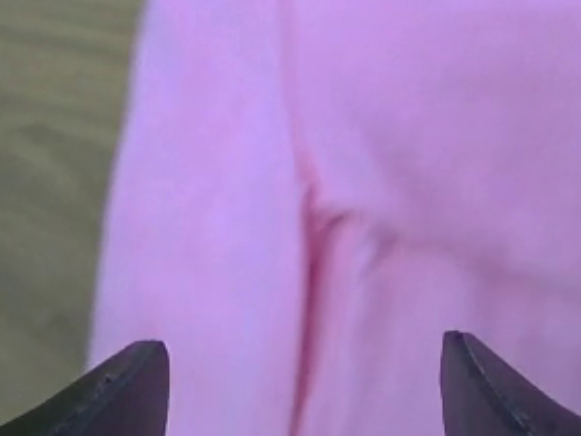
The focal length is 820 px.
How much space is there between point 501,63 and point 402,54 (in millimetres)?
33

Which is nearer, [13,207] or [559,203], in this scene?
[559,203]

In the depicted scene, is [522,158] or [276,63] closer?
[522,158]

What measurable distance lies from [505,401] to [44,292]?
294 mm

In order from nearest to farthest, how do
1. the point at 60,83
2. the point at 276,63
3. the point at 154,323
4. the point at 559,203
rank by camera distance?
the point at 559,203, the point at 276,63, the point at 154,323, the point at 60,83

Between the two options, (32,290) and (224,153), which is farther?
(32,290)

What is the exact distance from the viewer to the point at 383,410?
25.7 centimetres

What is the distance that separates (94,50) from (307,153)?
0.412 ft

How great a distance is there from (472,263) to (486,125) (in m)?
0.041

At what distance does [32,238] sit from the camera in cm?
37.2

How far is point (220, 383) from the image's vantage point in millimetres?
297

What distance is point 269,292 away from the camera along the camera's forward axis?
0.932 feet

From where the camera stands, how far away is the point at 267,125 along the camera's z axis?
288mm

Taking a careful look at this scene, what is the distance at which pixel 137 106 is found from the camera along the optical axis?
332 mm

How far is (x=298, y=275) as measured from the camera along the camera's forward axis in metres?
0.276

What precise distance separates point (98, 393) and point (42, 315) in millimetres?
265

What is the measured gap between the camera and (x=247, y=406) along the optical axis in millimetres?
289

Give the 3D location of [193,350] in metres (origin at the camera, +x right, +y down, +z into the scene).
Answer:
(-0.036, 0.049, 0.305)

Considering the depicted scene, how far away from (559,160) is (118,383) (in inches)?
5.83

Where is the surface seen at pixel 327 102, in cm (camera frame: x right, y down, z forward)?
(1.2, -3.8, 27.1)

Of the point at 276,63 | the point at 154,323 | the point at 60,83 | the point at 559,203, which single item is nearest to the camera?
the point at 559,203

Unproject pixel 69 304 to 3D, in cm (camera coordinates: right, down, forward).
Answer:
(-9.5, 3.7, 35.4)

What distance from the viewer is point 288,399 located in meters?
0.278
